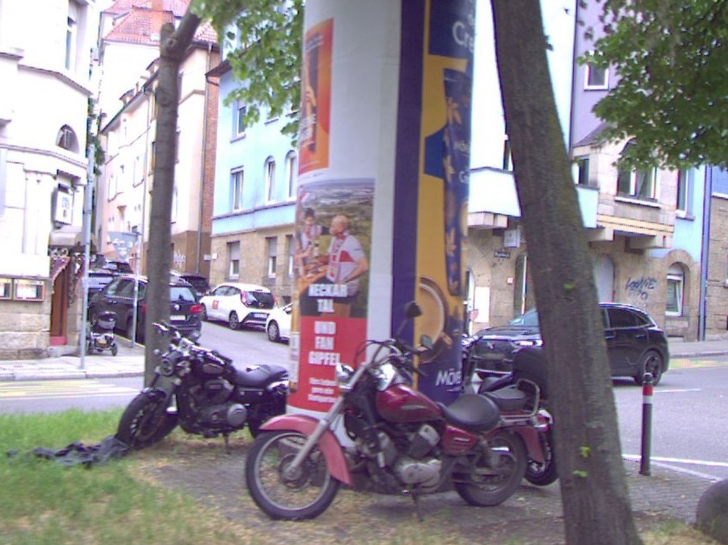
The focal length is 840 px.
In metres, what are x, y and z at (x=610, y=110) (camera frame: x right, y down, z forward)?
(1.70, -1.09, 6.29)

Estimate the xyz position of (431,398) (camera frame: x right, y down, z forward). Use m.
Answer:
(0.43, 0.80, 5.59)

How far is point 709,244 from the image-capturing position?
33.4 meters

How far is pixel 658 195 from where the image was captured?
29.6 m

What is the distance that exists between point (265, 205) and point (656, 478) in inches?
1062

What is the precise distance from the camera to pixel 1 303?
16745 mm

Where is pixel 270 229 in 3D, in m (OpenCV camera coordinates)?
(-3.82, -1.65, 33.62)

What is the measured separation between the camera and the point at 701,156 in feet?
20.9

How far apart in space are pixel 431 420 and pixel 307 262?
153 centimetres

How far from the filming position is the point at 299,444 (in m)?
5.07

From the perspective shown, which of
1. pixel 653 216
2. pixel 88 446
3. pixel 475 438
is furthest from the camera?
pixel 653 216

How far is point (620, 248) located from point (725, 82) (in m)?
25.2

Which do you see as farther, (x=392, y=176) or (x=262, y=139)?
(x=262, y=139)

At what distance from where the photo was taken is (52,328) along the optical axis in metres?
18.5

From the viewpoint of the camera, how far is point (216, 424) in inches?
293

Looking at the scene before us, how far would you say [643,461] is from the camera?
813 centimetres

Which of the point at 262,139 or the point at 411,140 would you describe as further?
the point at 262,139

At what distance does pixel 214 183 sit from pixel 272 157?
231 inches

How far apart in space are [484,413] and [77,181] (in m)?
15.7

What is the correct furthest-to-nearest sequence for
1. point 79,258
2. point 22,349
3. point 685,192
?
point 685,192 → point 22,349 → point 79,258

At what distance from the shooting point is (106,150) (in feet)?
196

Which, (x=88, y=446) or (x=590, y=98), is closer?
(x=590, y=98)

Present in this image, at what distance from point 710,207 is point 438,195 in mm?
29803
